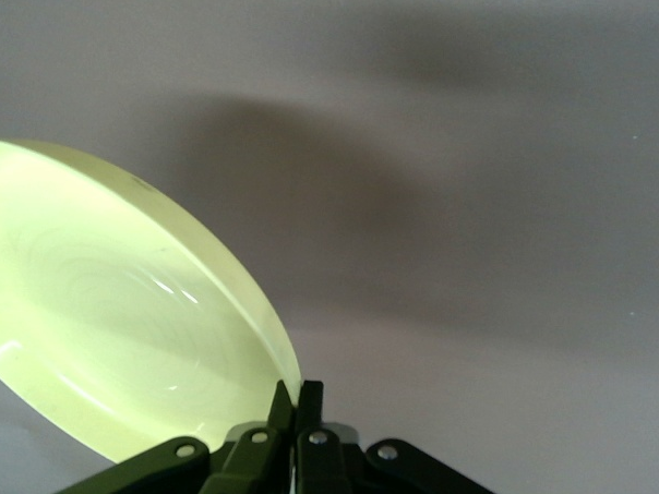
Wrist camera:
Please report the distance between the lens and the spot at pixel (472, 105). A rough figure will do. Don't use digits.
Twenty-five centimetres.
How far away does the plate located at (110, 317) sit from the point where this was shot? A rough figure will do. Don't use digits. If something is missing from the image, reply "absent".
Eighteen centimetres.
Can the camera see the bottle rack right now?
No.
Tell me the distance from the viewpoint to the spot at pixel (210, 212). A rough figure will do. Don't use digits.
Thirty-three centimetres.
